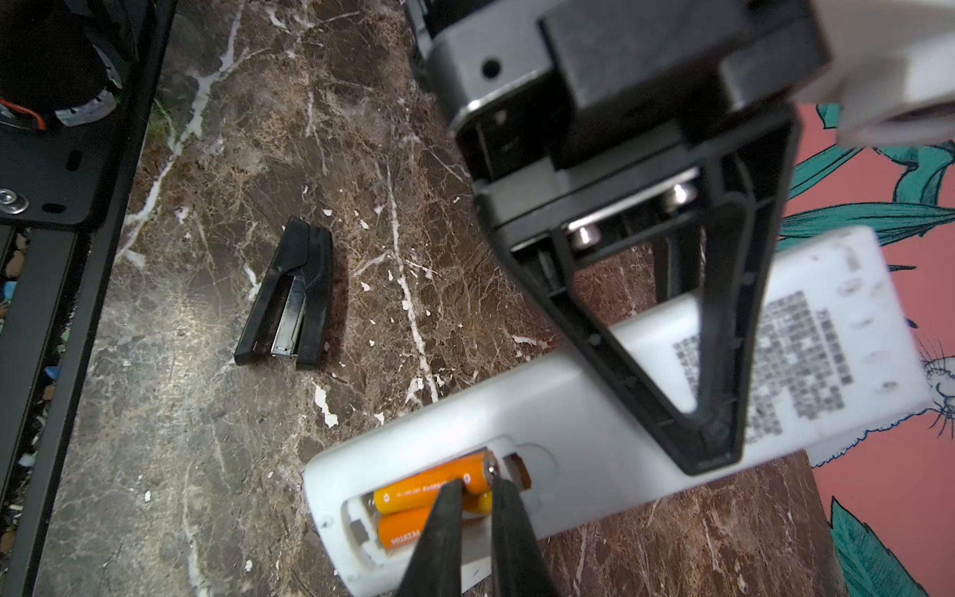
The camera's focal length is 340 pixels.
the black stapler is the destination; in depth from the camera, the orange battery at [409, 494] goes farther
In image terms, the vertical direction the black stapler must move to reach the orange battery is down.
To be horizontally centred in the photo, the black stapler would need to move right.
